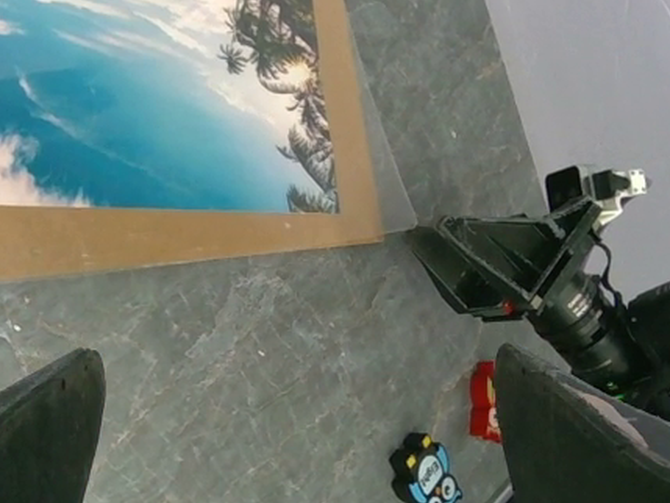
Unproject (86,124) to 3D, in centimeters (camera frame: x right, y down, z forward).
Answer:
(-14.5, -7.4, 38.9)

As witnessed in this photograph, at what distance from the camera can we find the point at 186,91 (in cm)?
44.7

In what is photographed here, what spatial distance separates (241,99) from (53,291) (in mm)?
195

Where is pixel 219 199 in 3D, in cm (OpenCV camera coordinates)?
(-7.8, -3.5, 44.9)

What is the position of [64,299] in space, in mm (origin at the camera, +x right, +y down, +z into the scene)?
(-150, 26, 366)

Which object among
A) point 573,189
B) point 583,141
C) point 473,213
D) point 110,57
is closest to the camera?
point 110,57

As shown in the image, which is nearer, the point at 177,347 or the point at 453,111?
the point at 177,347

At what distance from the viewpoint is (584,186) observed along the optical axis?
21.64 inches

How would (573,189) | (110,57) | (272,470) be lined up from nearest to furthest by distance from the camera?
(110,57) → (272,470) → (573,189)

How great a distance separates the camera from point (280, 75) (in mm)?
511

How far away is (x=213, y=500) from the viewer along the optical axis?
41.1cm

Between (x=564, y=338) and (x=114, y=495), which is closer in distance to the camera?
(x=114, y=495)

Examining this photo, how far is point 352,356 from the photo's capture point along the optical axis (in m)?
0.521

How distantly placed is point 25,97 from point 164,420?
0.201 meters

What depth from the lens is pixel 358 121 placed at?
57.1 cm

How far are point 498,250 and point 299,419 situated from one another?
0.185 meters

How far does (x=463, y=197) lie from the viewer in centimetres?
67.3

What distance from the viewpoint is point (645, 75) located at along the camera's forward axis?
0.732m

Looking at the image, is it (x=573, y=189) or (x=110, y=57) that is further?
(x=573, y=189)

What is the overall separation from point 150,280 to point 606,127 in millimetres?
574

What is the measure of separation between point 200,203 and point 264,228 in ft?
0.177

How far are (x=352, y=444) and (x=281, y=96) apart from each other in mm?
267

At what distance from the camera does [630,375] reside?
0.521 metres
